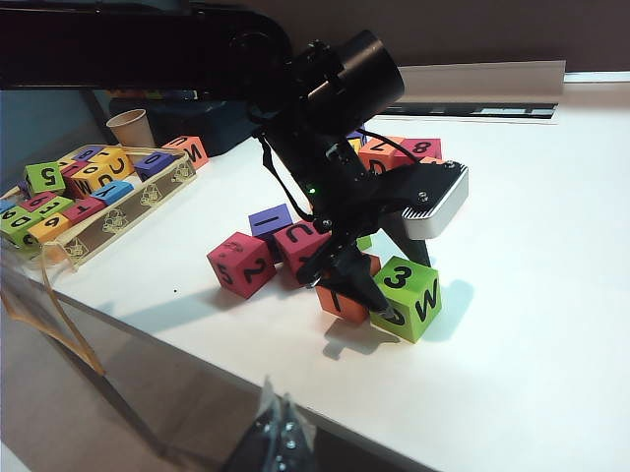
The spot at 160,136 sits 0.901 metres from the camera.
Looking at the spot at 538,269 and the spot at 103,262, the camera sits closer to the spot at 538,269.
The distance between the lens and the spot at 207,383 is 1.342 metres.
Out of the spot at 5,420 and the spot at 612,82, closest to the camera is the spot at 612,82.
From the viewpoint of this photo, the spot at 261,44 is 0.310 metres away.
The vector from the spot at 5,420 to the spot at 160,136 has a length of 1.132 metres.
